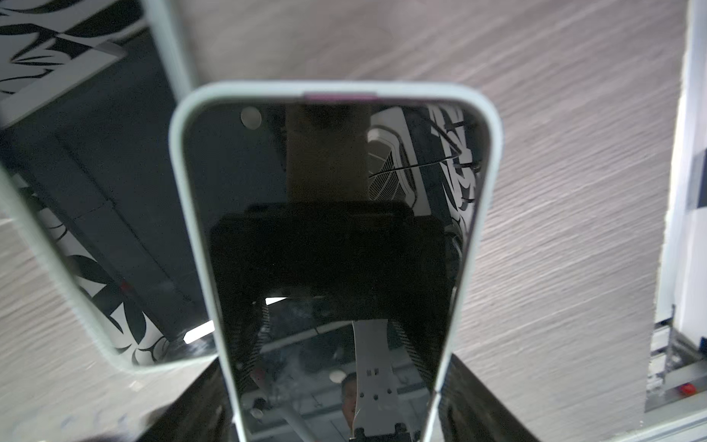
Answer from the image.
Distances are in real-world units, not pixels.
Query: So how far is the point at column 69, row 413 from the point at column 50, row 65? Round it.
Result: That's roughly 0.18 meters.
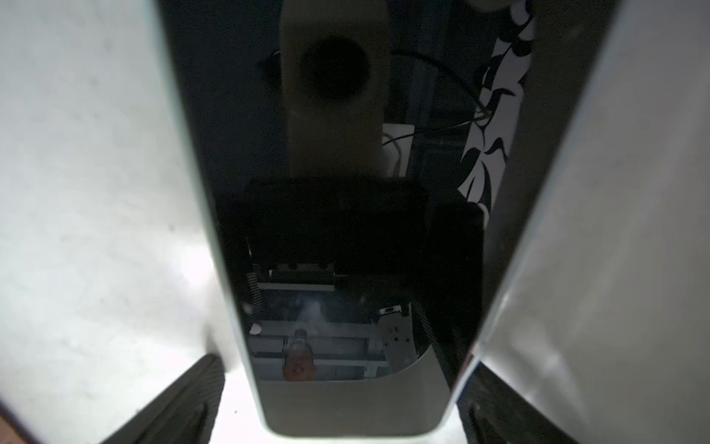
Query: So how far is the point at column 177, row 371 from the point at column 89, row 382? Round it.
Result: That's roughly 0.04 meters.
